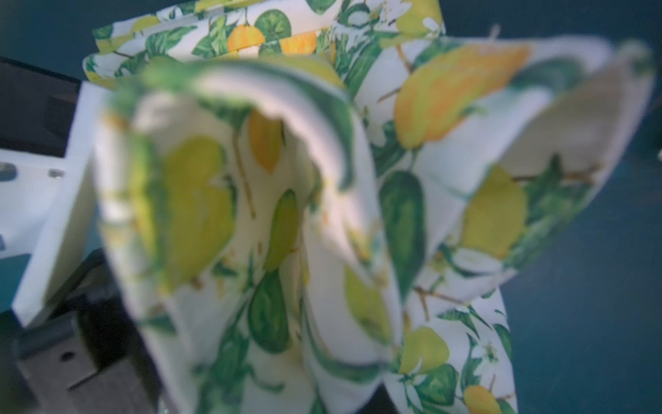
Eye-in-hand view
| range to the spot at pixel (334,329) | 6.0cm |
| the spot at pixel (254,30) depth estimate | 13.3cm |
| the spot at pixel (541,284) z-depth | 16.9cm |
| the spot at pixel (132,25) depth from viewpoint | 13.7cm |
